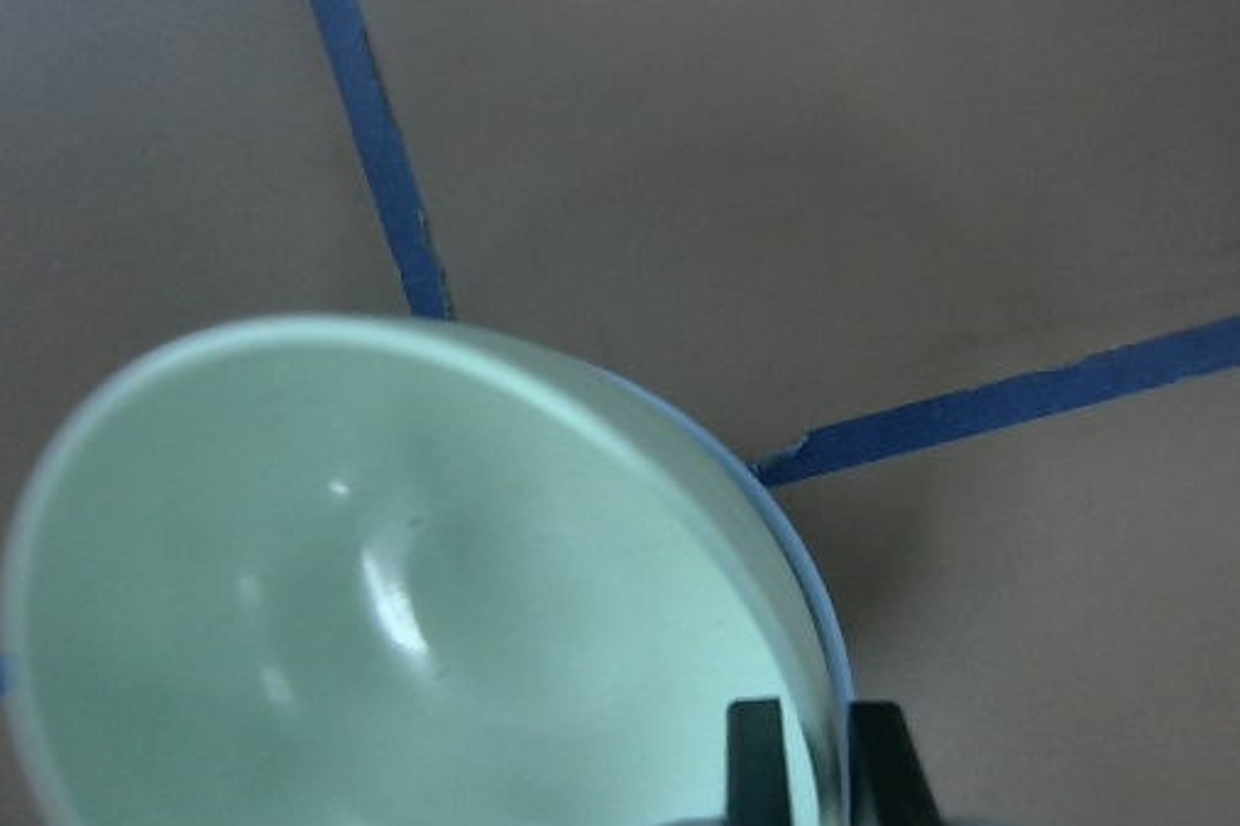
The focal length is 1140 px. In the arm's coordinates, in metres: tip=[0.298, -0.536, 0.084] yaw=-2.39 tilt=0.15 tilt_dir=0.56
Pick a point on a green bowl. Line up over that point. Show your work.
Green bowl: at (390, 609)
Where the gripper would land: (836, 634)
Error right in the picture ≈ -0.073 m
Error up in the picture ≈ 0.015 m
Picture right, in the arm's axes = (cos(yaw), sin(yaw)) = (cos(-2.39), sin(-2.39)) = (-0.731, -0.683)
Picture up, in the arm's axes = (-sin(yaw), cos(yaw)) = (0.683, -0.731)
Move = error right × picture right + error up × picture up = -0.073 × (-0.731, -0.683) + 0.015 × (0.683, -0.731) = (0.064, 0.039) m
New position = tip + move = (0.298, -0.536) + (0.064, 0.039) = (0.362, -0.497) m
Length of the move = √(0.064² + 0.039²) = 0.075 m
Lined up already (within 0.02 m)? 0.075 ≥ 0.02, so no
